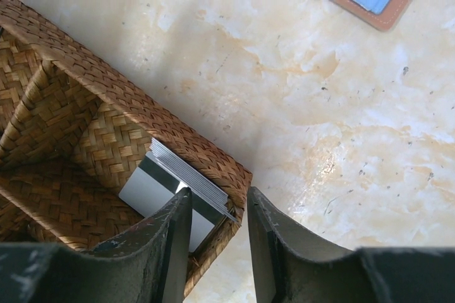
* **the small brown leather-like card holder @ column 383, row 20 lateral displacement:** Right: 0.120 metres
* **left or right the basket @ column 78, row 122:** Left
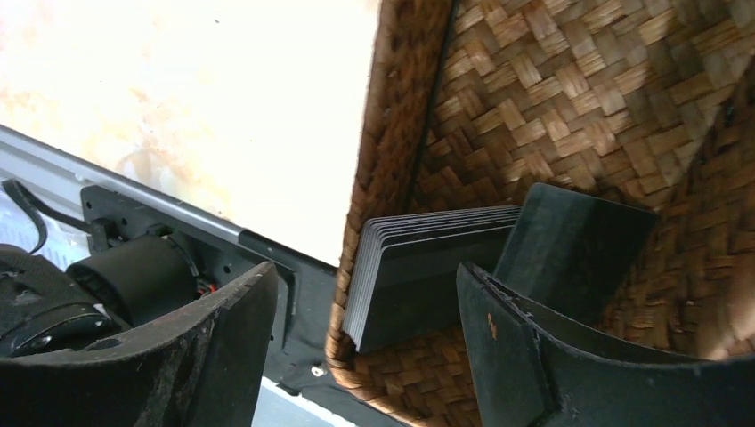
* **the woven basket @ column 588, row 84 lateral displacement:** Right: 0.090 metres
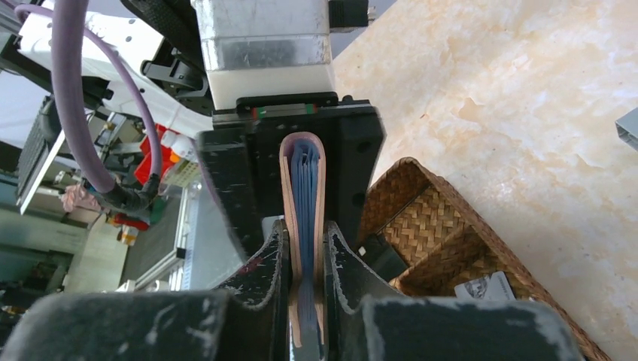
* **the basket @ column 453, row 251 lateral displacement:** Right: 0.135 metres
